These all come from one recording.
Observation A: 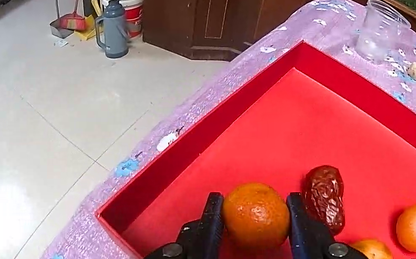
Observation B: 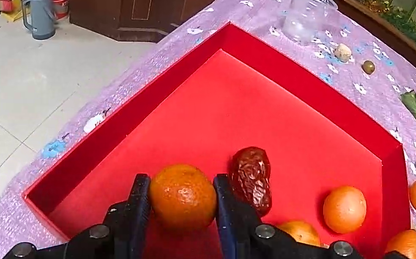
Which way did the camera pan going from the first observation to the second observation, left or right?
right

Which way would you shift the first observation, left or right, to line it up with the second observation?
left

